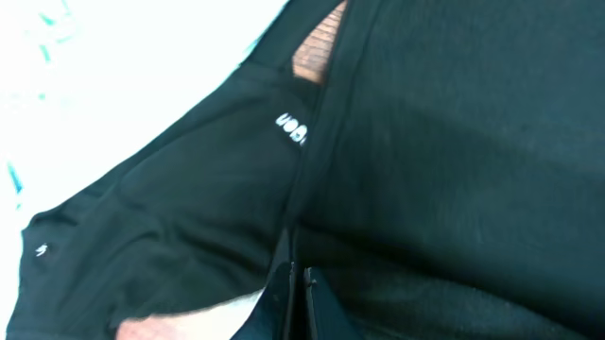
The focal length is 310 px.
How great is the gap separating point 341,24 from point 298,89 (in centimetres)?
5.0

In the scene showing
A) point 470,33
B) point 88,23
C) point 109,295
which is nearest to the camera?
point 470,33

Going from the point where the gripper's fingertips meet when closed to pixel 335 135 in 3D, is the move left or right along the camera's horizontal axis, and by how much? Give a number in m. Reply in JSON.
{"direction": "right", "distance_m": 0.021}

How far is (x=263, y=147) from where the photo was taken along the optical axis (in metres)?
0.19

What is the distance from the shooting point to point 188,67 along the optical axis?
0.20m

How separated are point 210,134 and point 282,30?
8.1 cm

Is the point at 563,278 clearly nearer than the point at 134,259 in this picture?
Yes

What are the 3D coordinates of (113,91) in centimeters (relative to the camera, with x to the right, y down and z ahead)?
(-13.1, -5.5, 21.1)

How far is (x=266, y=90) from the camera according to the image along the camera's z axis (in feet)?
0.63

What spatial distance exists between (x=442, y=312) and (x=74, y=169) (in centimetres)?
27.1

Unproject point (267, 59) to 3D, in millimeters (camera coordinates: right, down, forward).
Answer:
(-23, -72, 198)

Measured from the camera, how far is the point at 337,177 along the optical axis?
0.656ft

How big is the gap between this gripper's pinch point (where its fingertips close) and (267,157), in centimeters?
11.1

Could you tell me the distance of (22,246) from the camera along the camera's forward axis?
23.6 cm

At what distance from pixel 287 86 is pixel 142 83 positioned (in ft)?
0.33

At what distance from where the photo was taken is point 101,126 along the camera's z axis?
0.21 meters

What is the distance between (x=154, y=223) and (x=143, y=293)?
60 millimetres

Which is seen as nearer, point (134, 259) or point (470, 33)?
point (470, 33)

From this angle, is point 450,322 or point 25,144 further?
point 25,144

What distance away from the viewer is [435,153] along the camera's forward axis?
7.50 inches

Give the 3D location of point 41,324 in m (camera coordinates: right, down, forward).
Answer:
(-0.208, 0.122, 0.242)

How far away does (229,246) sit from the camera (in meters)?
0.22

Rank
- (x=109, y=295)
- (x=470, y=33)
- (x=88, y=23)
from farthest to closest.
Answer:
(x=109, y=295)
(x=88, y=23)
(x=470, y=33)

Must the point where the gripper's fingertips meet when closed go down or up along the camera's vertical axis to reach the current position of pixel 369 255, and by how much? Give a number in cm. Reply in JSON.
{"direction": "down", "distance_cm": 2.2}

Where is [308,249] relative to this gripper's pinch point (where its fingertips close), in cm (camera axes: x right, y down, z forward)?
(0.4, 1.8, 10.6)

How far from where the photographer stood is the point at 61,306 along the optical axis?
0.778ft

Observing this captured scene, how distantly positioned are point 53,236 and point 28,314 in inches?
2.66
